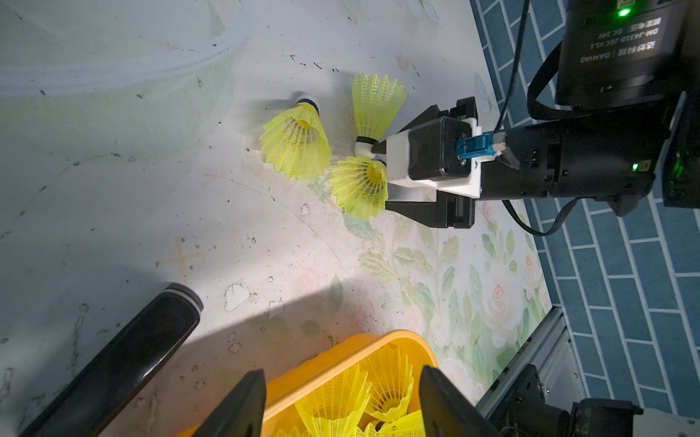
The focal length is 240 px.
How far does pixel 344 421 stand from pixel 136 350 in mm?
137

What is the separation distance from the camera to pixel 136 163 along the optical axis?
17.9 centimetres

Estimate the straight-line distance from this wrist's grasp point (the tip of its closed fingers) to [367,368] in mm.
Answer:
139

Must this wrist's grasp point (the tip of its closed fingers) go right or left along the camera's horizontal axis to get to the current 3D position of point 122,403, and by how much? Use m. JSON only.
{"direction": "left", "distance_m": 0.118}

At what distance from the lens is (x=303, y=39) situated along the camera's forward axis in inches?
10.99

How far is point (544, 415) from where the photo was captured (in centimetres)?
35.0

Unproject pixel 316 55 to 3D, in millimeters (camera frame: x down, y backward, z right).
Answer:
(-193, -286, -31)

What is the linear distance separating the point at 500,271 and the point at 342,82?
0.401m

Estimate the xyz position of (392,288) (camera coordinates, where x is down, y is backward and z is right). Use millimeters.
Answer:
(63, -295, 60)

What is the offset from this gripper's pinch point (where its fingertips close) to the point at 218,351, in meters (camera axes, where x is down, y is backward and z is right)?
(0.035, -0.094, -0.096)

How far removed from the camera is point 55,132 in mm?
158

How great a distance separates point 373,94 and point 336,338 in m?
0.247

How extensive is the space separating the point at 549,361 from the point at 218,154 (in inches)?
26.08

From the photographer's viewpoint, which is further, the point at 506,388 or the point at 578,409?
the point at 506,388

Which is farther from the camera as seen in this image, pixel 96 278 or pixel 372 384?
pixel 372 384

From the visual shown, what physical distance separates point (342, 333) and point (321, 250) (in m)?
0.082

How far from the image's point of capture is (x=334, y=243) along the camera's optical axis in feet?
0.853

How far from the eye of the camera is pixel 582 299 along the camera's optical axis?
53.6 centimetres

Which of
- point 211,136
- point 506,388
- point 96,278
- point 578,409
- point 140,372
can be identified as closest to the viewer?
point 140,372

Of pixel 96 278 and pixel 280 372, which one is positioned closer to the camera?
pixel 96 278

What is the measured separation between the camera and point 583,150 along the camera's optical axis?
0.523 feet

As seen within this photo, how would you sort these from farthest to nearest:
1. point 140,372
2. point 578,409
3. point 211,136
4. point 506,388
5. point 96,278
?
point 506,388
point 578,409
point 211,136
point 96,278
point 140,372

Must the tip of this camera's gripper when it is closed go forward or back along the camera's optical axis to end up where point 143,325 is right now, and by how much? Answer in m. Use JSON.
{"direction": "forward", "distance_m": 0.040}

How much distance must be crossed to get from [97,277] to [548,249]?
751 mm

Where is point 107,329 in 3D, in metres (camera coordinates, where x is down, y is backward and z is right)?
(0.058, -0.158, -0.152)

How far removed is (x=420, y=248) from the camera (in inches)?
13.13

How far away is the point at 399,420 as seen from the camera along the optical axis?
8.27 inches
